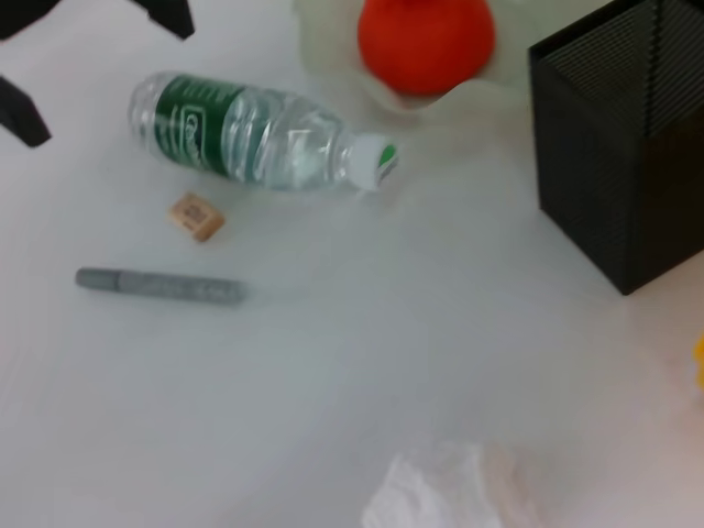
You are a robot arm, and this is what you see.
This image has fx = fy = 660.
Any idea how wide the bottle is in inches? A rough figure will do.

2 inches

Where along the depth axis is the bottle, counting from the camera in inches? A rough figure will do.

15 inches

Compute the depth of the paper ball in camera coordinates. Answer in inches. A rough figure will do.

12 inches

